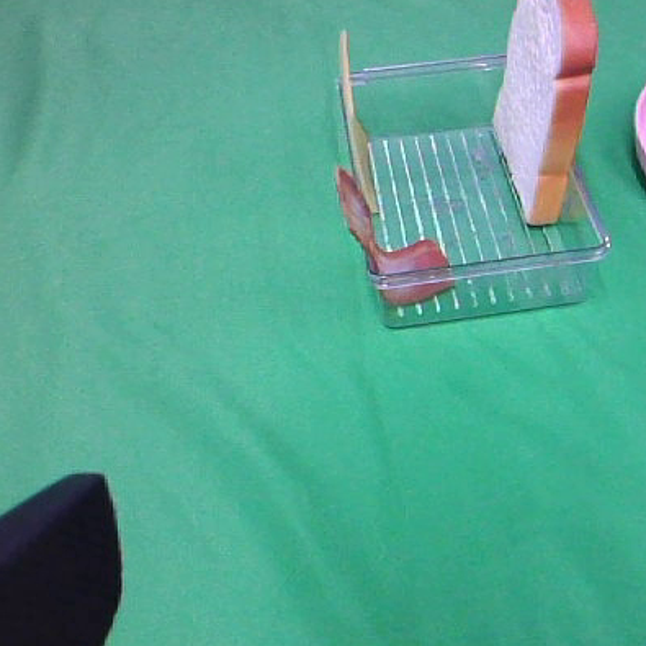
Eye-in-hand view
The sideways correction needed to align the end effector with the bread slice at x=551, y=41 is 7 centimeters right.
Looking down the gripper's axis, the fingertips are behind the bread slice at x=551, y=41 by 36 centimeters.
